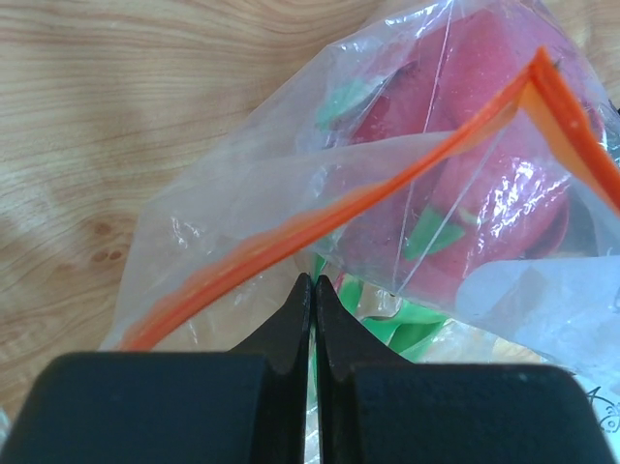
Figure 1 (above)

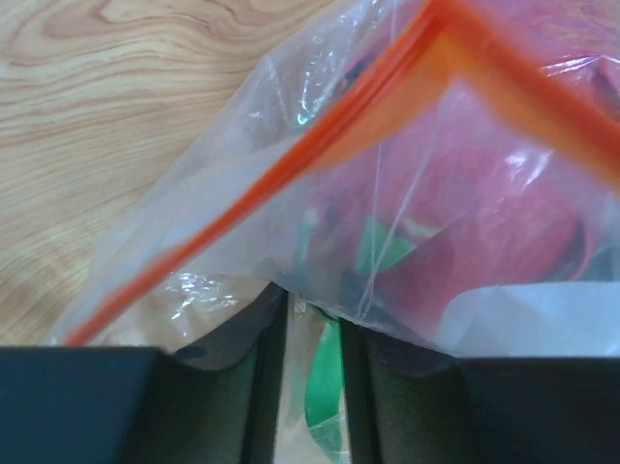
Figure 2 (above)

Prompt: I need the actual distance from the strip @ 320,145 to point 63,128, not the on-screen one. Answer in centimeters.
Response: The distance is about 10.5 centimeters.

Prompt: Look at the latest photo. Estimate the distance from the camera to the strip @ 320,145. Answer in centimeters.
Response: I'd estimate 16.6 centimeters.

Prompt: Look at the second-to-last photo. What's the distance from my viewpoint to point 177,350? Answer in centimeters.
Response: Somewhere near 16.1 centimeters.

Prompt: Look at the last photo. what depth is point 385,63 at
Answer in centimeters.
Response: Close to 16.8 centimeters.

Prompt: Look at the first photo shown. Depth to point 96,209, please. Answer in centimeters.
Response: Roughly 13.9 centimeters from the viewpoint.

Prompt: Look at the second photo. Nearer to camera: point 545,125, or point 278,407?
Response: Looks like point 278,407.

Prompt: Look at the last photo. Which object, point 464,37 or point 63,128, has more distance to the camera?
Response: Point 464,37 lies farther out.

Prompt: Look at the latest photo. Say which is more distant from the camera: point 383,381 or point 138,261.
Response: That's point 138,261.

